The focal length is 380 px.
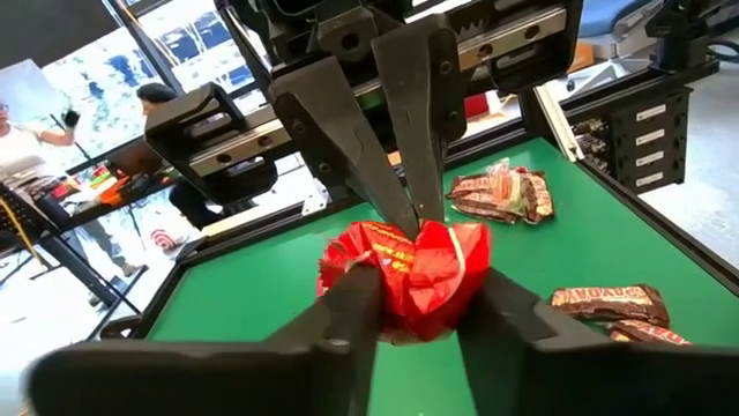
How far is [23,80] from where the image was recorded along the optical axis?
260.9 centimetres

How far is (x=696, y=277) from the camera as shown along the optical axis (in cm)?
32.5

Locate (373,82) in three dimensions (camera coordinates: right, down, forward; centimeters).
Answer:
(0.0, -5.0, 14.4)

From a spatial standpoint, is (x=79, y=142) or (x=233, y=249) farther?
(x=79, y=142)

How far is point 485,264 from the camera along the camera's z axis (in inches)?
3.39

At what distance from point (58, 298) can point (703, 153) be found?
14.679 ft

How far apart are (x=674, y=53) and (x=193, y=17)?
129.60 inches

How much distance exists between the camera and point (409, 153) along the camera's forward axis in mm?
126

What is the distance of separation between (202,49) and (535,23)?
3481mm

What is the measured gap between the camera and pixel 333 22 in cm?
14.6

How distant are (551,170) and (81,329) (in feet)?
10.186

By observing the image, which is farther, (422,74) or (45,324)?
(45,324)

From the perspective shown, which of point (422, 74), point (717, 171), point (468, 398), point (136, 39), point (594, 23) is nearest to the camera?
point (422, 74)

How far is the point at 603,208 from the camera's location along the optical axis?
436mm

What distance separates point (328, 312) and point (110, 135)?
12.530ft

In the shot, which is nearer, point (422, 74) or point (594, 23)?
point (422, 74)

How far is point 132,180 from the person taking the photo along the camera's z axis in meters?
1.953

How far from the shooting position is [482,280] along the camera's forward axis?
0.283ft

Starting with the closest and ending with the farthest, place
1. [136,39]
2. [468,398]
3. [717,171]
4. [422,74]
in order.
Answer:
[422,74] < [468,398] < [717,171] < [136,39]

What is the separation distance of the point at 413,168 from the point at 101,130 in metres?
3.795

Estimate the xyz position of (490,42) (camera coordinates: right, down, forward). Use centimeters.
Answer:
(4.8, -7.0, 15.3)

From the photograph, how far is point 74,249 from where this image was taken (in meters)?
2.503

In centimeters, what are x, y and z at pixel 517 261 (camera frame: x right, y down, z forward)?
(16.4, 5.7, 42.2)
